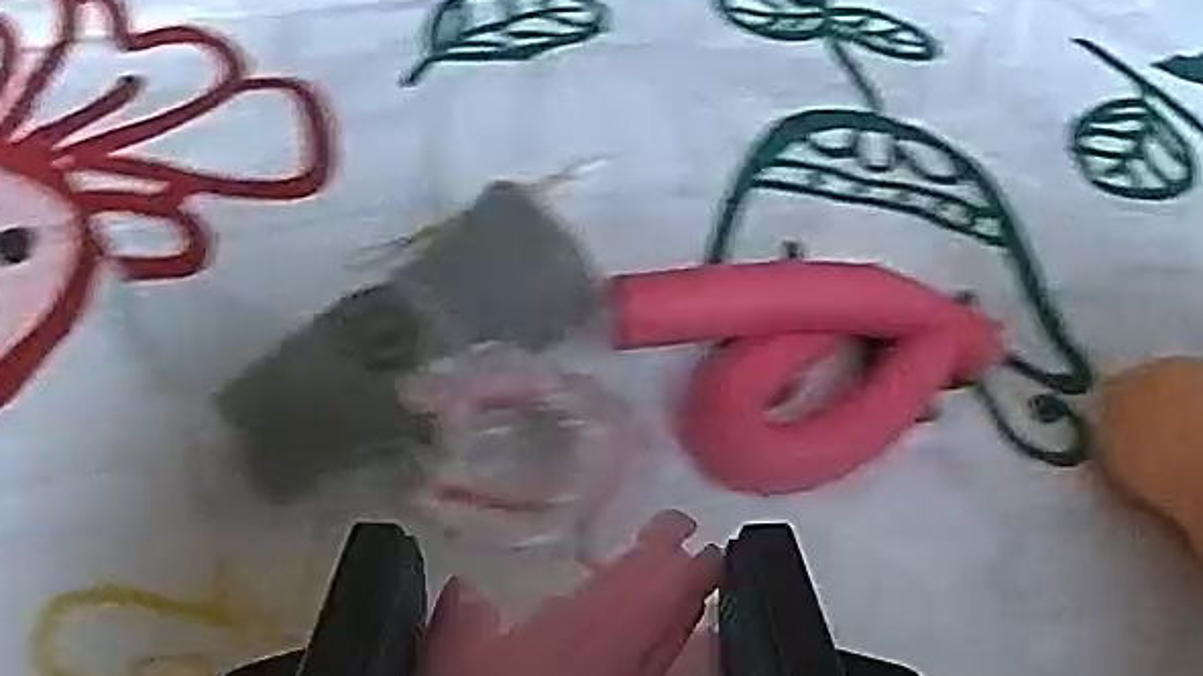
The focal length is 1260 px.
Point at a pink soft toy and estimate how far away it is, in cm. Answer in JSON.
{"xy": [782, 320], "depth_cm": 25.5}
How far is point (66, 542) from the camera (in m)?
0.212
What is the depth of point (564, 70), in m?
0.338
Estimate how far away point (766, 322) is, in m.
0.254
